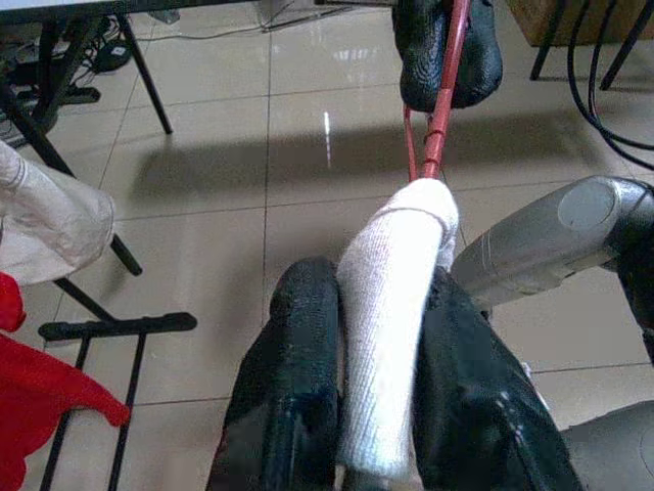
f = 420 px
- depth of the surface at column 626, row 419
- around 31 cm
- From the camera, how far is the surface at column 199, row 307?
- around 104 cm
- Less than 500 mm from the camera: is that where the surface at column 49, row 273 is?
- no
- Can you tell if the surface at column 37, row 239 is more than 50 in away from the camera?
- no
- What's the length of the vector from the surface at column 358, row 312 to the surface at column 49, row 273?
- around 79 cm
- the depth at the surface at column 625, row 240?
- around 37 cm
